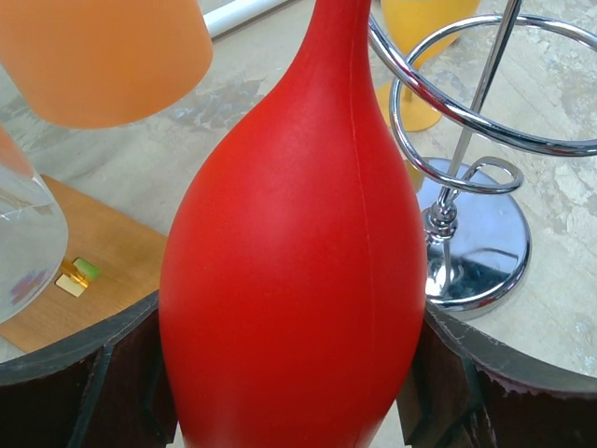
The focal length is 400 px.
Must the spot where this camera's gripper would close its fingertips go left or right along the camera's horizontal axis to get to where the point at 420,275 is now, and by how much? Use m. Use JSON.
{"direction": "right", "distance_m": 0.030}

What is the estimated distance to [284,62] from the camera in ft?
1.516

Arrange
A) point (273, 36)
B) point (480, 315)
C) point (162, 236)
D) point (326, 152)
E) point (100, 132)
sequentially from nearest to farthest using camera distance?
1. point (326, 152)
2. point (480, 315)
3. point (162, 236)
4. point (100, 132)
5. point (273, 36)

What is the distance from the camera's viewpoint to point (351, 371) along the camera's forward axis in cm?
8.3

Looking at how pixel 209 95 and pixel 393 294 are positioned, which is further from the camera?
pixel 209 95

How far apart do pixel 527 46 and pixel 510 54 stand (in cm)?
2.8

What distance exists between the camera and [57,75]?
0.480ft

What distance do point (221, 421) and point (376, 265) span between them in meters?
0.049

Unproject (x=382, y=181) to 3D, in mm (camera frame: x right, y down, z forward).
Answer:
(17, -9, 81)

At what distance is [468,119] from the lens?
0.128m

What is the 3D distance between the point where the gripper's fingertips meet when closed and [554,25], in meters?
0.185

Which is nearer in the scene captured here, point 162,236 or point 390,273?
point 390,273

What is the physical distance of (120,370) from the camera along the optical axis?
0.311ft

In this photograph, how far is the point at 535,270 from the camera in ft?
1.026

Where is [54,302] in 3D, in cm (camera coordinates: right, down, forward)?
(-17.8, 5.8, 29.8)

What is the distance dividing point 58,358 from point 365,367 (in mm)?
63

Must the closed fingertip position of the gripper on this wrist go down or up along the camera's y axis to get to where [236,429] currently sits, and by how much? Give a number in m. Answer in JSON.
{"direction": "down", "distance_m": 0.021}

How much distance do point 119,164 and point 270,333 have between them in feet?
1.194

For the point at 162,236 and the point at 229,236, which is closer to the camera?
the point at 229,236

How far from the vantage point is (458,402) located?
0.284 feet

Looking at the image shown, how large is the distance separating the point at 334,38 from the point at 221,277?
0.167ft

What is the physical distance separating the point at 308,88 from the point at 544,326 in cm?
29.5

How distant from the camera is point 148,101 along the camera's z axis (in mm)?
164

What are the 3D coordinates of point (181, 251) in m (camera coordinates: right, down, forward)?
(-0.025, 0.006, 0.088)

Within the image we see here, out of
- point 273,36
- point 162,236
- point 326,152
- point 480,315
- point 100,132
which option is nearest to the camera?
point 326,152

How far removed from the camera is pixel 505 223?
31.3 centimetres

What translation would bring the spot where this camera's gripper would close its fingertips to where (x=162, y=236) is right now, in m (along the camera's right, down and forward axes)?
(-0.106, -0.015, 0.175)
